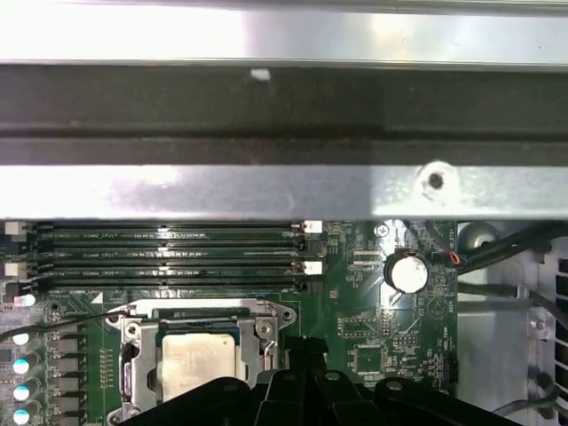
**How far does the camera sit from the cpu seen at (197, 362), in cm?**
18.5 centimeters

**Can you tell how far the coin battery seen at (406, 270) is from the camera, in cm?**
19.1 centimeters

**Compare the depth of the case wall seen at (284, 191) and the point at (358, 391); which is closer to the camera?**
the case wall seen at (284, 191)

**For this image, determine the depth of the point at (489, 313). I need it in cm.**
21.4 centimeters

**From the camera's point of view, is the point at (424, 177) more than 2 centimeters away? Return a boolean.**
true

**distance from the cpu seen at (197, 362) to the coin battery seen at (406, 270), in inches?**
4.8 inches

